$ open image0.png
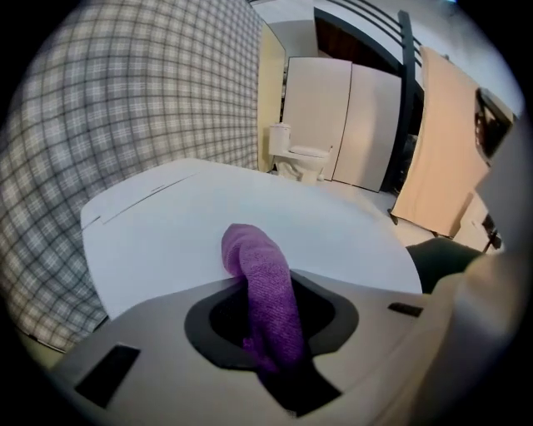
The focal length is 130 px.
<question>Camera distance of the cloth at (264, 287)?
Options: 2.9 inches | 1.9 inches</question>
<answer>2.9 inches</answer>
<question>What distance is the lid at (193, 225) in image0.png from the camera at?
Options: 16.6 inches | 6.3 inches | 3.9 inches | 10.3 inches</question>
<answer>6.3 inches</answer>
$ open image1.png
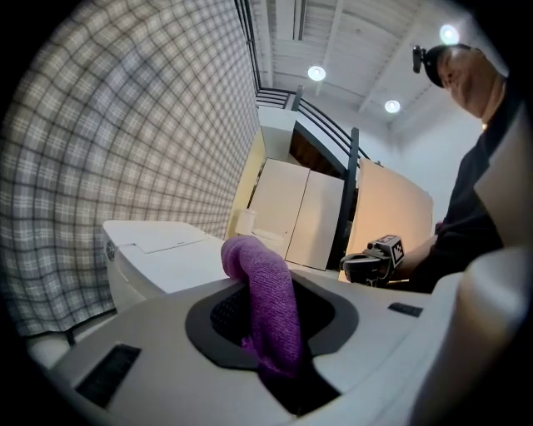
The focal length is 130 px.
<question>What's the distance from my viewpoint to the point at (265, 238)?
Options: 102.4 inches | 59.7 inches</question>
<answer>59.7 inches</answer>
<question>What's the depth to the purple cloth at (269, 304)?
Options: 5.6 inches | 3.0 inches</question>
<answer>3.0 inches</answer>
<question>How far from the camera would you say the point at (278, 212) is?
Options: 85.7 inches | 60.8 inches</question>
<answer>85.7 inches</answer>
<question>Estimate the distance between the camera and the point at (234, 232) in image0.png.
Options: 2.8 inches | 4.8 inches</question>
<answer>4.8 inches</answer>
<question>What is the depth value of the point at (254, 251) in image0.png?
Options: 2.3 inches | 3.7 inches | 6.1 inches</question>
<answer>3.7 inches</answer>
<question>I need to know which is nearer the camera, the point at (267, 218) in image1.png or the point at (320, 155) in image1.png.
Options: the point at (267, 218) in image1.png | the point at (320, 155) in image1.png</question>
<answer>the point at (267, 218) in image1.png</answer>
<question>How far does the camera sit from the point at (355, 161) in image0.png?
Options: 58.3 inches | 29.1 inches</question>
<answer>58.3 inches</answer>
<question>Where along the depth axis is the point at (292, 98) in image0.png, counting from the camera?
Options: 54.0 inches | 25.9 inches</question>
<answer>54.0 inches</answer>
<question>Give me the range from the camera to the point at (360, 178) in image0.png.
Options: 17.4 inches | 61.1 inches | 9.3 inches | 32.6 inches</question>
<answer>61.1 inches</answer>
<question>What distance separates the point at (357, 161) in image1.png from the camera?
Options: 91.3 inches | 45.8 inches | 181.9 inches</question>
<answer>91.3 inches</answer>
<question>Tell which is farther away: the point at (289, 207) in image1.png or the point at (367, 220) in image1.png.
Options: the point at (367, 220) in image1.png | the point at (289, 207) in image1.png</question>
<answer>the point at (289, 207) in image1.png</answer>
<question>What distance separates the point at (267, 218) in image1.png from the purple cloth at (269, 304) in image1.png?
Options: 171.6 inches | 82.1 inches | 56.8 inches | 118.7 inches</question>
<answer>82.1 inches</answer>
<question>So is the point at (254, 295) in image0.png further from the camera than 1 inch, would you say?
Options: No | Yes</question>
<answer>Yes</answer>
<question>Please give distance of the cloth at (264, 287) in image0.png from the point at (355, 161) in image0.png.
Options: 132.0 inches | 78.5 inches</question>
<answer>78.5 inches</answer>
